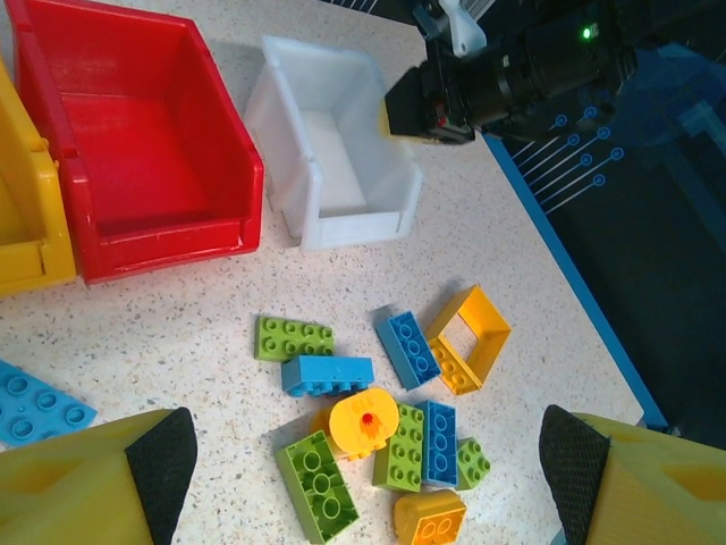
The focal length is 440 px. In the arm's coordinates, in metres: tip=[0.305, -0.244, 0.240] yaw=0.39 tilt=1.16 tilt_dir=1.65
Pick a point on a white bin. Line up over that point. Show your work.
White bin: pixel (342, 227)
Going straight down, the gripper lands at: (146, 512)
Gap right in the image: about 0.094 m
Gap up in the image: about 0.224 m
Image right, in the arm's axes = (cos(yaw), sin(yaw)) = (cos(0.39), sin(0.39)) = (0.925, 0.380)
Image up, in the arm's axes = (-sin(yaw), cos(yaw)) = (-0.380, 0.925)
Move = gap right * image right + gap up * image up = 0.094 * (0.925, 0.380) + 0.224 * (-0.380, 0.925) = (0.002, 0.243) m
New position = tip + move = (0.305, -0.244) + (0.002, 0.243) = (0.307, -0.001) m
Length of the move = sqrt(0.002^2 + 0.243^2) = 0.243 m
Lined up to begin with (within 0.02 m)? 0.243 >= 0.02, so no
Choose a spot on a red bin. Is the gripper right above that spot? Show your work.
Red bin: pixel (244, 170)
Going straight down, the gripper lands at: (146, 512)
Gap right in the image: about -0.004 m
Gap up in the image: about 0.213 m
Image right, in the arm's axes = (cos(yaw), sin(yaw)) = (cos(0.39), sin(0.39)) = (0.925, 0.380)
Image up, in the arm's axes = (-sin(yaw), cos(yaw)) = (-0.380, 0.925)
Move = gap right * image right + gap up * image up = -0.004 * (0.925, 0.380) + 0.213 * (-0.380, 0.925) = (-0.085, 0.196) m
New position = tip + move = (0.305, -0.244) + (-0.085, 0.196) = (0.220, -0.048) m
Length of the move = sqrt((-0.085)^2 + 0.196^2) = 0.214 m
Lined up (within 0.02 m)? 0.214 >= 0.02, so no
